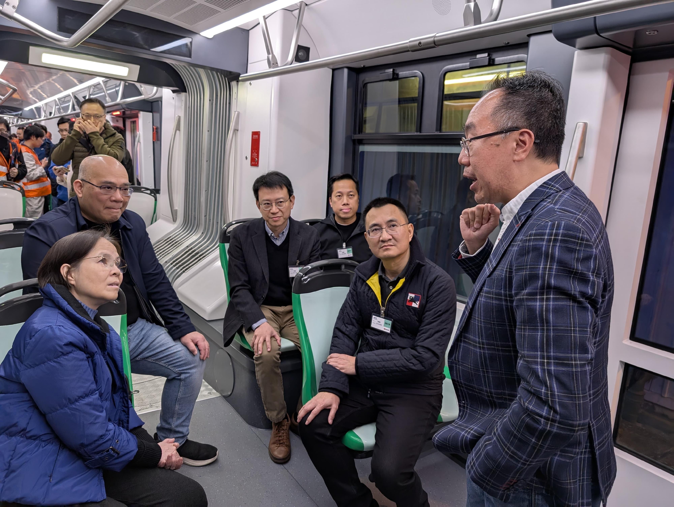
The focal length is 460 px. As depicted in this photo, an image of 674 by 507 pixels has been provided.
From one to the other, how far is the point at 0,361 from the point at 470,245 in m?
2.02

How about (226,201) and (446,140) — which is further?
(226,201)

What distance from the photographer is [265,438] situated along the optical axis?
304 cm

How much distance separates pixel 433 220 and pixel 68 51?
11.1ft

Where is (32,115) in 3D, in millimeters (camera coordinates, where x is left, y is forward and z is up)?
(9297, 14000, 4225)

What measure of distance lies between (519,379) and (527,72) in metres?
0.78

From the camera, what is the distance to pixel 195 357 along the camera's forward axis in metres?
2.71

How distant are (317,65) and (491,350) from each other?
7.50 ft

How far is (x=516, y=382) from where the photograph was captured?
3.74 ft

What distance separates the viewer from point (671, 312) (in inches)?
89.7

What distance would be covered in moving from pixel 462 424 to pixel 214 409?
2.55 metres

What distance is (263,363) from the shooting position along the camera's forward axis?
2879 millimetres

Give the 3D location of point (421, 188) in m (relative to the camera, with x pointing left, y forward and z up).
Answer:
(-0.69, 3.74, 0.53)

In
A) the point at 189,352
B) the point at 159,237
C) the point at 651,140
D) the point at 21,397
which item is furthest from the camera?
the point at 159,237

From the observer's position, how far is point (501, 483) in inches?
41.6

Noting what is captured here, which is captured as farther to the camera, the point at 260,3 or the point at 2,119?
the point at 2,119

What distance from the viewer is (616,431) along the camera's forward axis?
2492 mm

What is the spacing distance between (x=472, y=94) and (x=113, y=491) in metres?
3.11

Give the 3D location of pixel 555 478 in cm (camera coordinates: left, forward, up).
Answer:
(-52, 108, -53)

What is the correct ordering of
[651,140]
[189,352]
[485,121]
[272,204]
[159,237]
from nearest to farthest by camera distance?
[485,121]
[651,140]
[189,352]
[272,204]
[159,237]

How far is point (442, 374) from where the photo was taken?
7.77 ft

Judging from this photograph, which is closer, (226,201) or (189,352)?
(189,352)

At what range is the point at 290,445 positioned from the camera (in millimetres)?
2889
